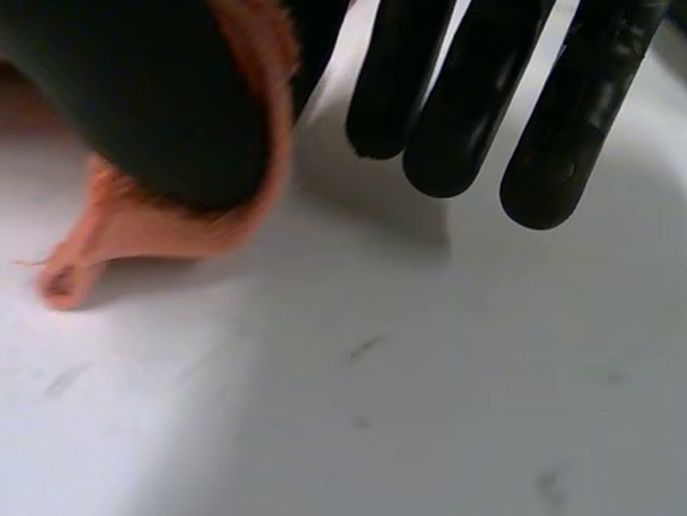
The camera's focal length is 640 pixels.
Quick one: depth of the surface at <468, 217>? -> Roughly 0.132 meters
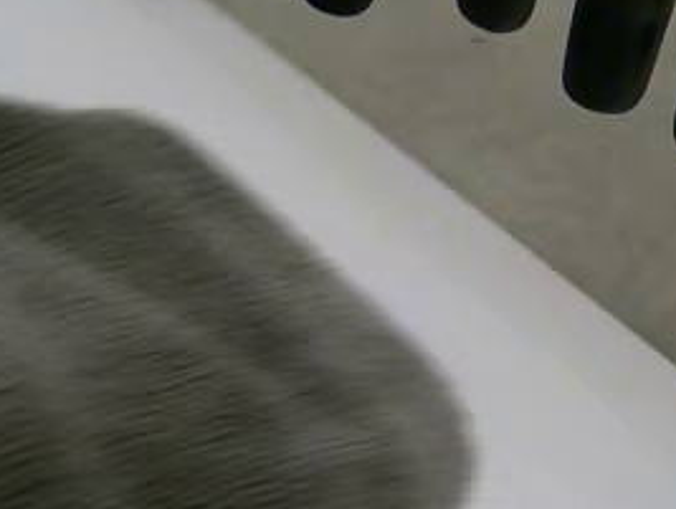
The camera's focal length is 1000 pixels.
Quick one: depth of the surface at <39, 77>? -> Roughly 0.508 meters
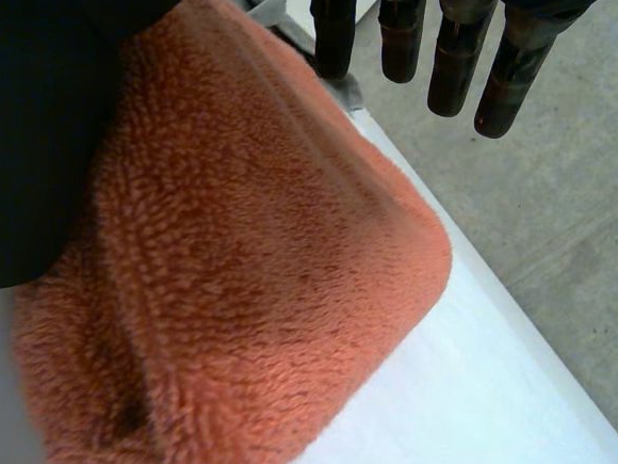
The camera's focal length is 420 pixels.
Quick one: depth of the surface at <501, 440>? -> Roughly 0.229 meters
